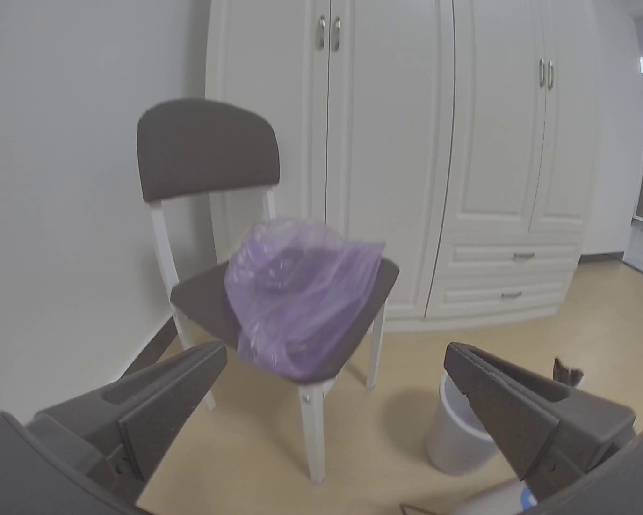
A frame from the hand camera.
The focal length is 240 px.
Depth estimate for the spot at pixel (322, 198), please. 75.0 centimetres.
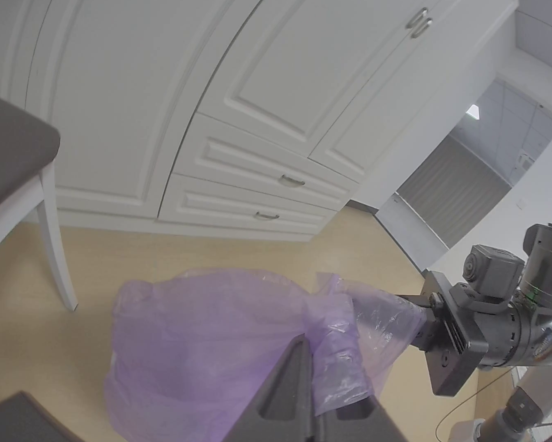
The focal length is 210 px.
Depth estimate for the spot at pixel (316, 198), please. 91.6 centimetres.
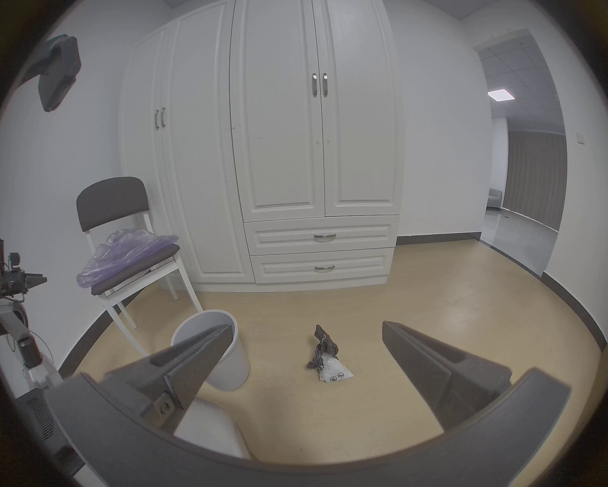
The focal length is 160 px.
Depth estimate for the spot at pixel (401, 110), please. 56.1 centimetres.
